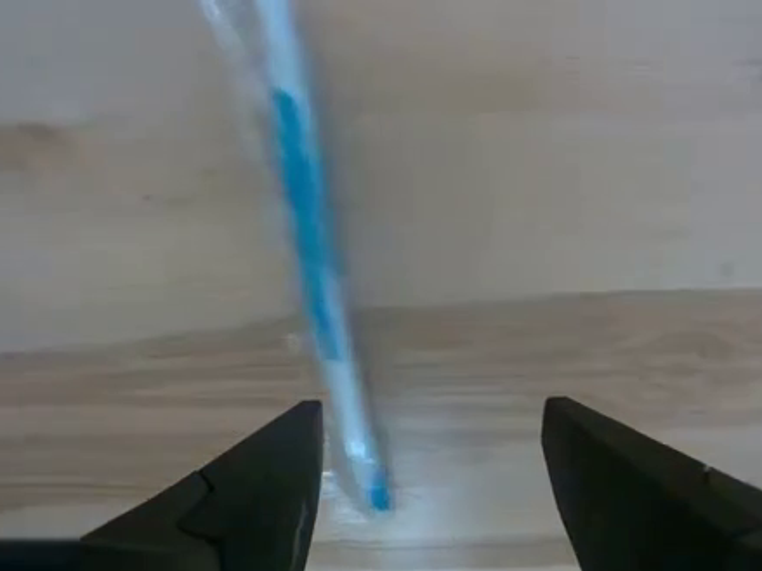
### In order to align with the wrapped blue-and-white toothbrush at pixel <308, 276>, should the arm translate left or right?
left

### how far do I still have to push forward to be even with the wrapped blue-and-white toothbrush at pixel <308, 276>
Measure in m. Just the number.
0.035

